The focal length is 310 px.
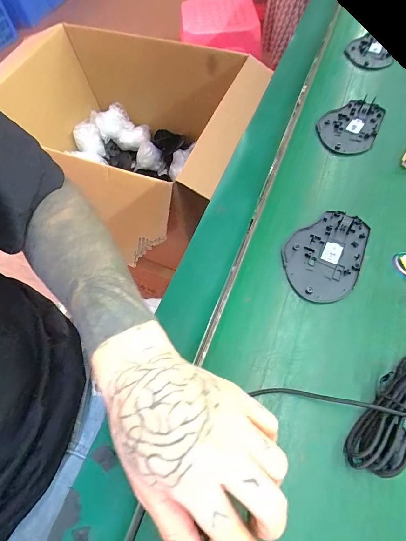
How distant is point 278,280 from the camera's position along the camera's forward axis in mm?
297

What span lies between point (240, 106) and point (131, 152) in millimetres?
470

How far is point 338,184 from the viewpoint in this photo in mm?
358

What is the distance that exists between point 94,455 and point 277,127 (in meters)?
0.391

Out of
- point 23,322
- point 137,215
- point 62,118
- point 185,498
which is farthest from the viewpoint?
point 62,118

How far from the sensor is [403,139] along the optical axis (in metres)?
0.387

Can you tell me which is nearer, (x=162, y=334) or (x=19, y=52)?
(x=162, y=334)

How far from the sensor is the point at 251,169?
357 mm

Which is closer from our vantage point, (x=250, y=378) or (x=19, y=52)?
(x=250, y=378)

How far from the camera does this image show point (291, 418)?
242 millimetres

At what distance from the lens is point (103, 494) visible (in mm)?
217

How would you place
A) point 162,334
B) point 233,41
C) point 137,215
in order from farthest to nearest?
point 233,41 → point 137,215 → point 162,334

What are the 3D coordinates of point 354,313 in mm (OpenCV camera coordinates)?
(140, 40, 284)

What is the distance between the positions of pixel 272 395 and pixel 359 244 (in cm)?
17.8

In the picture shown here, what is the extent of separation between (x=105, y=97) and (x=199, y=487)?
108.2cm

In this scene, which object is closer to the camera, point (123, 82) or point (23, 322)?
point (23, 322)

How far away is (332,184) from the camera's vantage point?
14.12 inches

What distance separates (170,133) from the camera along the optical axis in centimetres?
93.5

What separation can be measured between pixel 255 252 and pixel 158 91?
71.5cm

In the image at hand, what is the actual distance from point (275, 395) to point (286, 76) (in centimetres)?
40.7

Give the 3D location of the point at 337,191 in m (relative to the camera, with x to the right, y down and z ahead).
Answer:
(0.154, -0.091, 0.352)

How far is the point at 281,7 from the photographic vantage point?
4.427ft

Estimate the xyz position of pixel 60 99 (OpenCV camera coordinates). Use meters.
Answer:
(-0.482, -0.578, 1.042)
